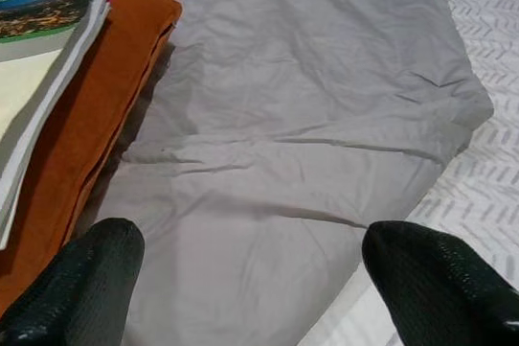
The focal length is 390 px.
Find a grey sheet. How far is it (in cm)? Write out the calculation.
Location: (288, 152)
Edge pixels: (106, 191), (426, 191)
Size in the image = 426 - 106 = 320 px
True size ≈ 31.1 cm
Depth = focal length * true size / size in the image = 390 * 31.1 / 320 = 37.9 cm
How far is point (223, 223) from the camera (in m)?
0.326
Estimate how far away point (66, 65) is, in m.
0.260
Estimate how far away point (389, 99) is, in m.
0.508
